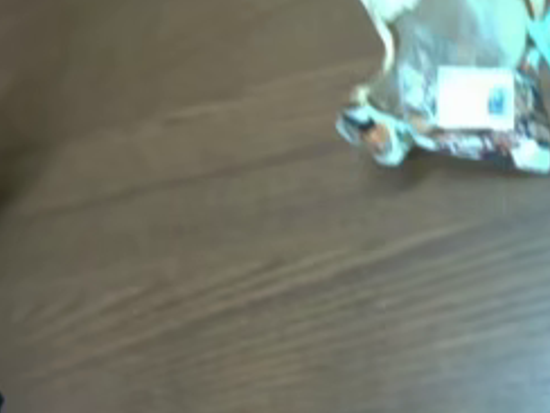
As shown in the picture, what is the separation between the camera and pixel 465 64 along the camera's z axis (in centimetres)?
47.2

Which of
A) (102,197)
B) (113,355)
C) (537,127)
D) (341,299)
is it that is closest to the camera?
(537,127)

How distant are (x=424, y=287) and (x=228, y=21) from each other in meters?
0.347

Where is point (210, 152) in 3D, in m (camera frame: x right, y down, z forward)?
(-0.050, -0.045, 0.613)

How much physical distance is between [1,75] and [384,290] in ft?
1.859

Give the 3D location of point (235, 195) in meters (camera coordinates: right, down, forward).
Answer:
(-0.028, -0.010, 0.576)

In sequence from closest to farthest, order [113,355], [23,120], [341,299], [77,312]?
[341,299] < [113,355] < [77,312] < [23,120]

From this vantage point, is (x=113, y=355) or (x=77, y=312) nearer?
(x=113, y=355)

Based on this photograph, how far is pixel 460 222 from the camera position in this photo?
459mm

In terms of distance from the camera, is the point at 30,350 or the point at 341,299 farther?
the point at 30,350

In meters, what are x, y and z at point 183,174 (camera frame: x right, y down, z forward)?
(-0.072, -0.027, 0.616)

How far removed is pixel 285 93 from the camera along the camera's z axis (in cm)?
59.7

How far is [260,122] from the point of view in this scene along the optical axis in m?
0.597

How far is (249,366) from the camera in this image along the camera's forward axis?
0.498 meters

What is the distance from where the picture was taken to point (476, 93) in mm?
461

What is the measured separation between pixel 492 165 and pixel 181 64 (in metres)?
0.336

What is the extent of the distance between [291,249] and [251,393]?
100 mm

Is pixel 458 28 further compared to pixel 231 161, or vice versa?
pixel 231 161

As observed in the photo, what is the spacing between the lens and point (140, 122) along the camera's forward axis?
2.227 ft

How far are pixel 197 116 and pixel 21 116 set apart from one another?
0.241 meters

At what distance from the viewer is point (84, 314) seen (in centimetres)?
60.3

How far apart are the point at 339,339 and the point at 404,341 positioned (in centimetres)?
4.5

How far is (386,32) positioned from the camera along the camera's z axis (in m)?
0.542
